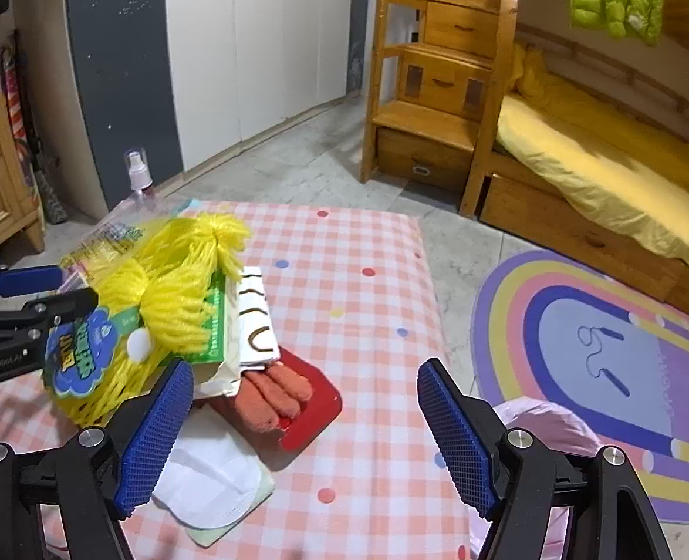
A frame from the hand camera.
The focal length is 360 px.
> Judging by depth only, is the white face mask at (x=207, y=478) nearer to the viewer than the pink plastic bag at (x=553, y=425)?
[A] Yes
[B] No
A
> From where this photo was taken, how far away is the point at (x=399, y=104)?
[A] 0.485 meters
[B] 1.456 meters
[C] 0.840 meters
B
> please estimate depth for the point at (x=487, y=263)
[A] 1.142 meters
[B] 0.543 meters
A
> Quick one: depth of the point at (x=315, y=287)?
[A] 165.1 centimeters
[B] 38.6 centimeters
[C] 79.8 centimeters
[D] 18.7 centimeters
B
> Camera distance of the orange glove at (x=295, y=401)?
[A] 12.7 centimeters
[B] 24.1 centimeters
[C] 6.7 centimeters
B
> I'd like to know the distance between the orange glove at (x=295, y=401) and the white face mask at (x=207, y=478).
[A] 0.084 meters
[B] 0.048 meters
A
